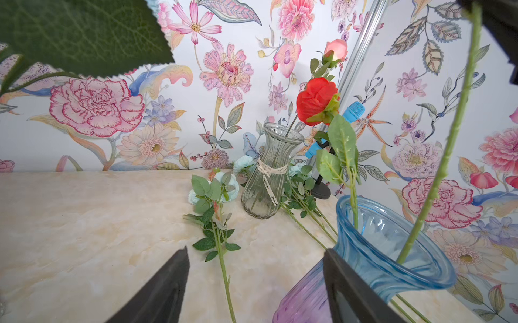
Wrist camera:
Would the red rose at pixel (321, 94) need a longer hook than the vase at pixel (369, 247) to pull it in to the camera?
yes
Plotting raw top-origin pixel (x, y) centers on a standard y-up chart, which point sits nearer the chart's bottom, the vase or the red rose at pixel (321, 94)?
the red rose
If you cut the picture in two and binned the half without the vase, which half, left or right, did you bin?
left
